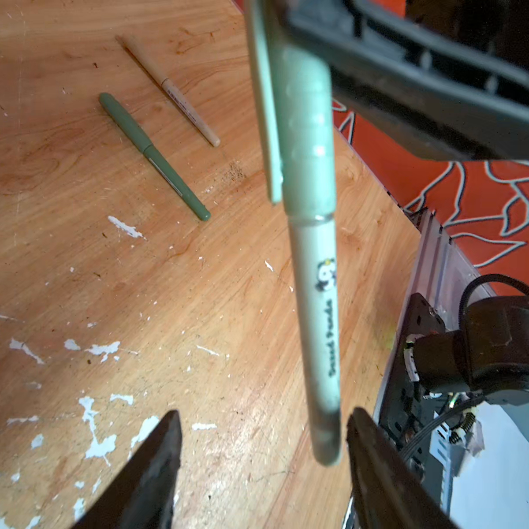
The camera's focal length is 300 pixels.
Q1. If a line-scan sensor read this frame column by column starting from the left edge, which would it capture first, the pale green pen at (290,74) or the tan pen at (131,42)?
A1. the tan pen

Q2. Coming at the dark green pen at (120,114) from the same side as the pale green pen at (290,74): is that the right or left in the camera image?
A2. right

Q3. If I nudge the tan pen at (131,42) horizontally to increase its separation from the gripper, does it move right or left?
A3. left

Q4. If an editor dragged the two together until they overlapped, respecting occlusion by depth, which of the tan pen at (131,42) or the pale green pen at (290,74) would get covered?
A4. the tan pen

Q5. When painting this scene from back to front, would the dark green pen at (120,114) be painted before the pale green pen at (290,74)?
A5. yes

